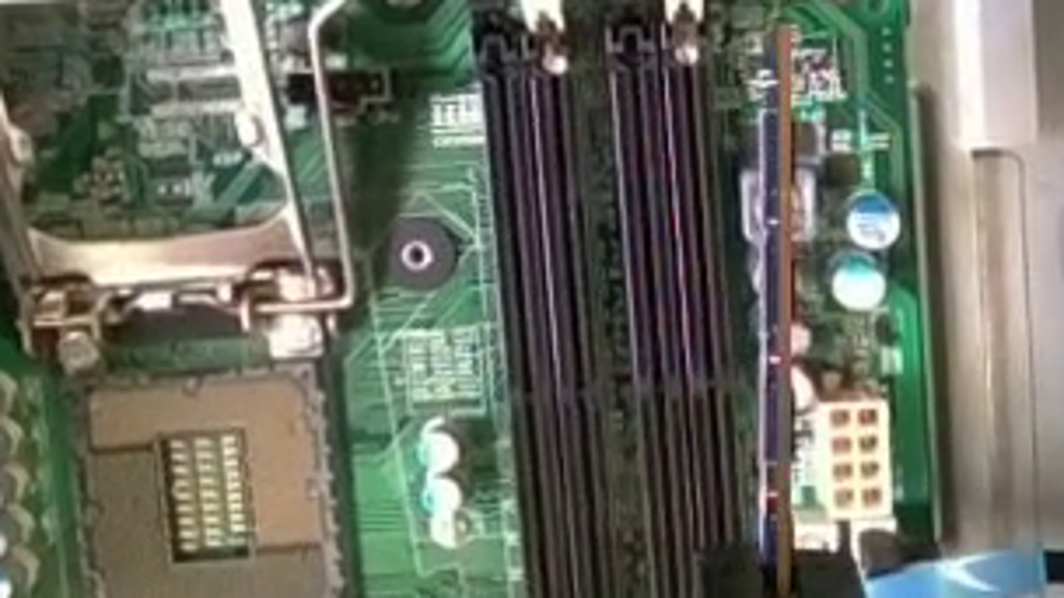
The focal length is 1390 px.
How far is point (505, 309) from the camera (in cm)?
21.9
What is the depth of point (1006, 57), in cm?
22.5
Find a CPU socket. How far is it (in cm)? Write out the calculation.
Pixel: (194, 487)
Edge pixels: (89, 507), (326, 491)
Size in the image = sqrt((326 - 89)**2 + (507 - 491)**2) = 238 px
Real size ~ 3.9 cm
Depth = focal length * real size / size in the image = 1390 * 3.9 / 238 = 22.8 cm
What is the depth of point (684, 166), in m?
0.216
